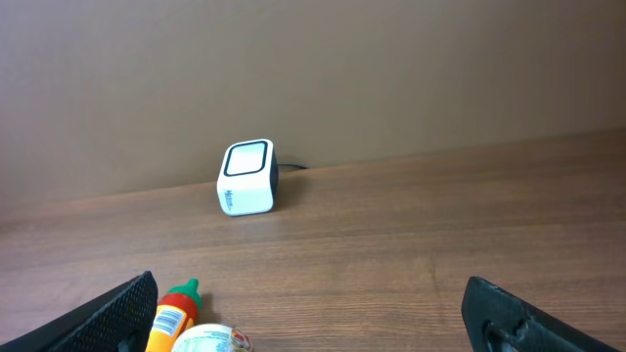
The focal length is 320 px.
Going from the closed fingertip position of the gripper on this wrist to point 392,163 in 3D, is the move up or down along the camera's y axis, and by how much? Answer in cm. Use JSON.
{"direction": "up", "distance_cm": 5.6}

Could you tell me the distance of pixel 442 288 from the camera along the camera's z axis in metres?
0.318

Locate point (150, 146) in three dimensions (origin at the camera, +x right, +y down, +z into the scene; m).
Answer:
(-0.334, -0.060, 0.660)

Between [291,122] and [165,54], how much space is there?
0.851 feet

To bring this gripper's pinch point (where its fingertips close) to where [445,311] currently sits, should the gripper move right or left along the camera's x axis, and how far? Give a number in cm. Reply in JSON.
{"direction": "right", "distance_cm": 12.7}

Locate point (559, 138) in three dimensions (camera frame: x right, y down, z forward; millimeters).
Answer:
(449, -66, 564)

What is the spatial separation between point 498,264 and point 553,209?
0.134 meters

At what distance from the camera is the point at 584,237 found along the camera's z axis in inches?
13.56

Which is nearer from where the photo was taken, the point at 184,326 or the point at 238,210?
the point at 184,326

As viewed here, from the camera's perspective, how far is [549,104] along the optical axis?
0.554 m

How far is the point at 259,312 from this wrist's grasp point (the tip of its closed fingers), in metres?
0.269

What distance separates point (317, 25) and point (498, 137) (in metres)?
0.389

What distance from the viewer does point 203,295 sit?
1.224ft

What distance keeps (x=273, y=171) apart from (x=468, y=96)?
36.9 centimetres

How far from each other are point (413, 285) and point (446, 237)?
0.090 meters

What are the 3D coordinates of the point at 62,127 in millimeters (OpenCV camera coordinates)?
(-518, -99, 656)

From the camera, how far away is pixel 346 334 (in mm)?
292

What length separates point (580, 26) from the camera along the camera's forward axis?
496mm

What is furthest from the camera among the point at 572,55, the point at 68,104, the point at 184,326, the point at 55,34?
the point at 68,104

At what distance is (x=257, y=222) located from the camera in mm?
500

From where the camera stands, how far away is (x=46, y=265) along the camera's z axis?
49.7 centimetres

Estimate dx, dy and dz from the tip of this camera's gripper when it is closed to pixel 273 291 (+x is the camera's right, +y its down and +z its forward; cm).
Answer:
(-4.1, 9.7, 26.3)

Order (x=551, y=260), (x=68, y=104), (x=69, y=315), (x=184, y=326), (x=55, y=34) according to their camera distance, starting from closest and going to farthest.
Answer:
(x=69, y=315) → (x=184, y=326) → (x=551, y=260) → (x=55, y=34) → (x=68, y=104)

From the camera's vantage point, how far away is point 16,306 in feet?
1.375

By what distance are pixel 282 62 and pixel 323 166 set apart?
21.7 centimetres

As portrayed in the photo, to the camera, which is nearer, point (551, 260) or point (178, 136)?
point (551, 260)
